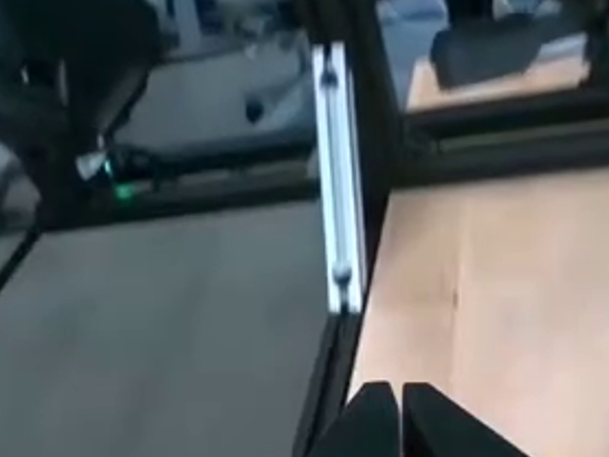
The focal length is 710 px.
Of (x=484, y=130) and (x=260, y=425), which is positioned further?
(x=260, y=425)

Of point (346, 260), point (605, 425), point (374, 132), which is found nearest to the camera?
point (605, 425)

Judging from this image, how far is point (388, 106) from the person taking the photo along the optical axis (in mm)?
444

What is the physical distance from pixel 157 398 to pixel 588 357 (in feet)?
4.405

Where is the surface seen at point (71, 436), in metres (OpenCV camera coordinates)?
(-0.505, 0.453, 1.543)

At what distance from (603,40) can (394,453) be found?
20.3cm

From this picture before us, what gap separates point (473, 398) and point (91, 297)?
5.713ft

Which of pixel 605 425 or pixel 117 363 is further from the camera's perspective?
pixel 117 363

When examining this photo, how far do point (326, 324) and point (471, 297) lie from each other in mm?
82

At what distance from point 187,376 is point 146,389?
101mm

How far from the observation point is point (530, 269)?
0.385 metres

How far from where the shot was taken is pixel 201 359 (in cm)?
161.1

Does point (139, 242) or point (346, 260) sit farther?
point (139, 242)

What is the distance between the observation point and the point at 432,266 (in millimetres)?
410

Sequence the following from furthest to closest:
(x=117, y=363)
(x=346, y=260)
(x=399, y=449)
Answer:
(x=117, y=363)
(x=346, y=260)
(x=399, y=449)

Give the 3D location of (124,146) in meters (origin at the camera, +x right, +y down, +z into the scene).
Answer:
(-0.141, -0.064, 0.578)

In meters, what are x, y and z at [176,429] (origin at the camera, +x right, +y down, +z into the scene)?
(-0.262, 0.417, 1.463)

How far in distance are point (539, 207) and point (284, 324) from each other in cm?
123.1

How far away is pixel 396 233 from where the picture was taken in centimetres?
44.2

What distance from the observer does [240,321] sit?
65.90 inches

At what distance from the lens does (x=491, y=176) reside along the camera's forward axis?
0.455 meters

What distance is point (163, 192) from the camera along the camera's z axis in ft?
1.777

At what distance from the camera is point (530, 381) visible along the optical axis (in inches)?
12.90
